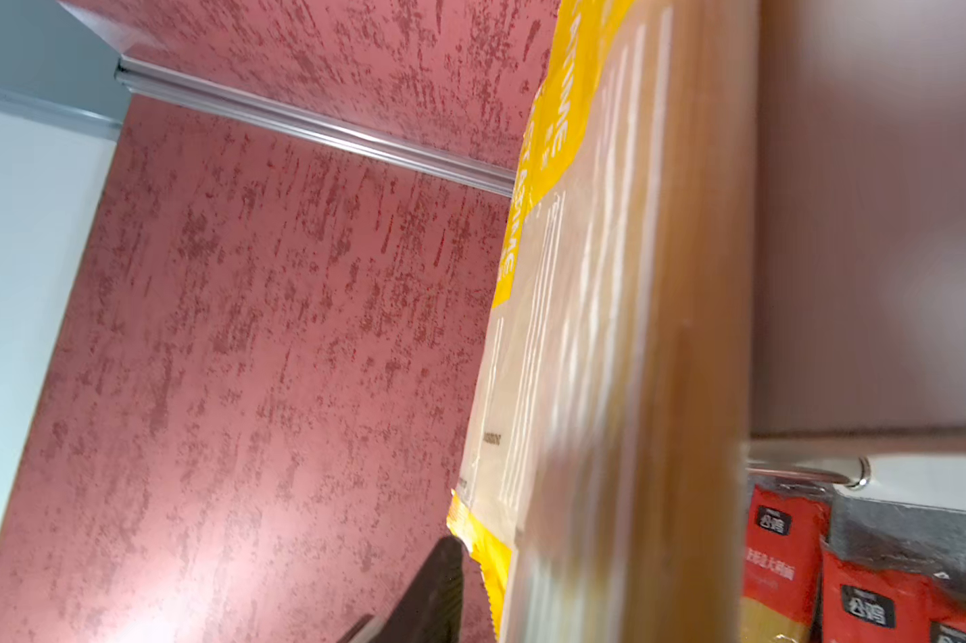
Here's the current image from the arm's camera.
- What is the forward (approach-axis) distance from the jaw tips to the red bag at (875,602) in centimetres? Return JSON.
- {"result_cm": 15.8}
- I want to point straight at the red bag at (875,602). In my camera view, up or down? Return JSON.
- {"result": "down"}
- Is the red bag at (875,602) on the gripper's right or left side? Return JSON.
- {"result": "right"}
